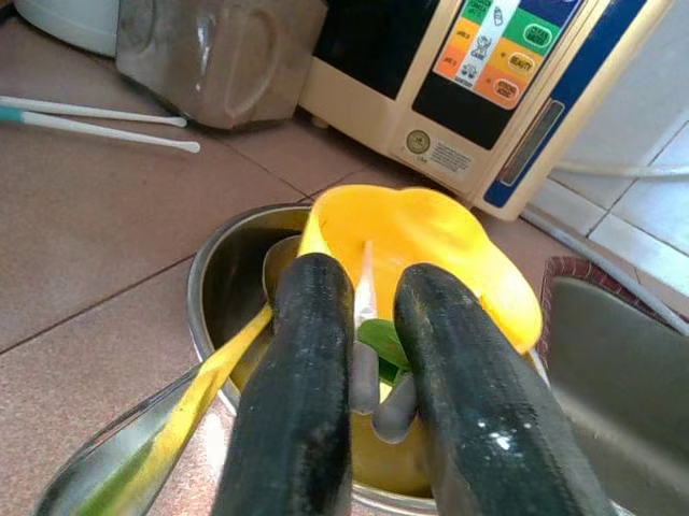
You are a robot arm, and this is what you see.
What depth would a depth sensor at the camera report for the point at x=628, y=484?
~42.6 cm

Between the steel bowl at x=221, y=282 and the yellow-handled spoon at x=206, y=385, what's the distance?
~6.2 cm

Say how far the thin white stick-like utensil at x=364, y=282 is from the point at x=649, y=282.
~40.0 cm

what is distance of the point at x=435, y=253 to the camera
~22.3 cm

